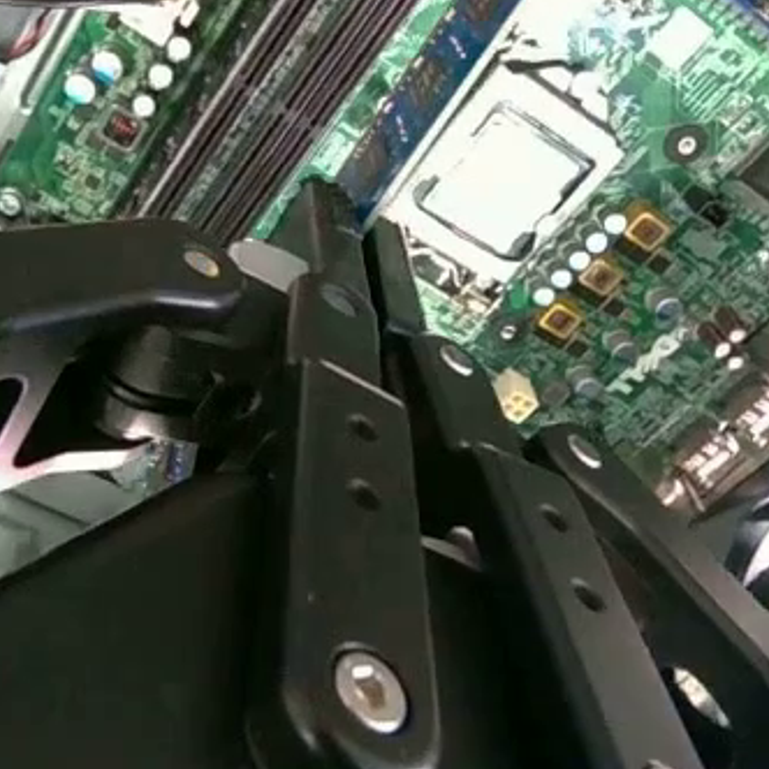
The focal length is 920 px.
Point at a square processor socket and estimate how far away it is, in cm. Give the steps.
Position in the image: (520, 156)
Edges: (442, 253), (569, 97)
Size in the image = √((569 − 442)² + (253 − 97)²) = 201 px
True size ≈ 5.5 cm
Distance from the camera = focal length × true size ÷ size in the image = 920 × 5.5 ÷ 201 = 25.2 cm
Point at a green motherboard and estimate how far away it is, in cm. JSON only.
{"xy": [665, 318], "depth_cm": 27.9}
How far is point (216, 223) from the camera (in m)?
0.262
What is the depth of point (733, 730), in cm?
9.6
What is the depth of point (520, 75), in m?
0.239
